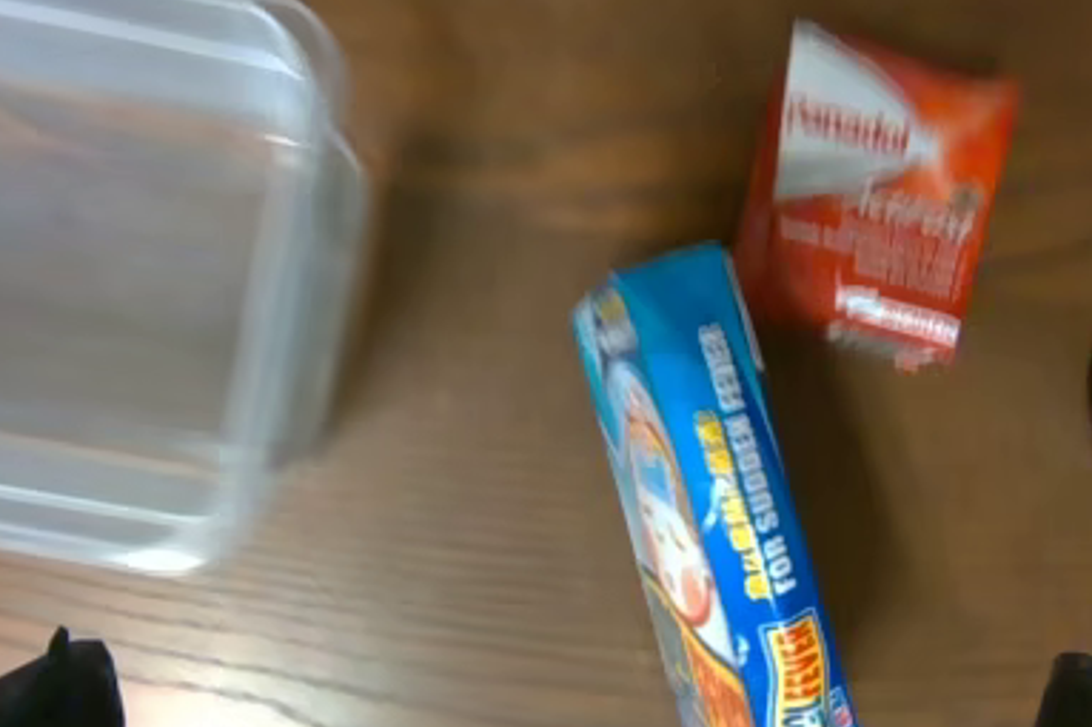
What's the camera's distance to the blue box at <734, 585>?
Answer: around 19.8cm
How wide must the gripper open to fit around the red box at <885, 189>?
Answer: around 7.0cm
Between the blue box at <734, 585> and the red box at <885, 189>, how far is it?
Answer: around 13.3cm
